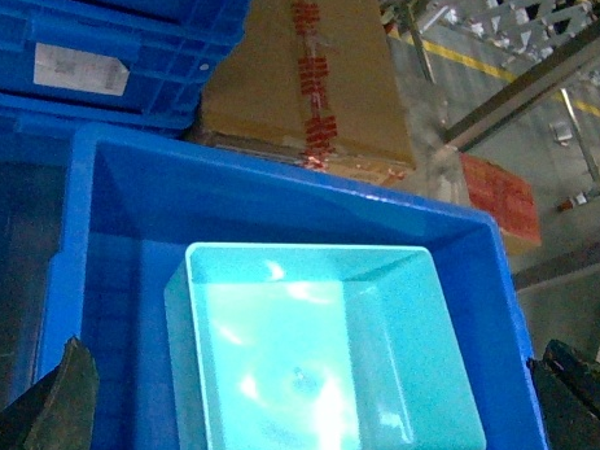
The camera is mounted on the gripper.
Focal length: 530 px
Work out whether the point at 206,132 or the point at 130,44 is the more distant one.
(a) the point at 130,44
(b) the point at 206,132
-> (b) the point at 206,132
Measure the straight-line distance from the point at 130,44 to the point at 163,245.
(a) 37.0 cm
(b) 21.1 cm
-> (b) 21.1 cm
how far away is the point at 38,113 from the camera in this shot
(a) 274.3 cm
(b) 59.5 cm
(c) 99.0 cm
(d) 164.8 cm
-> (b) 59.5 cm
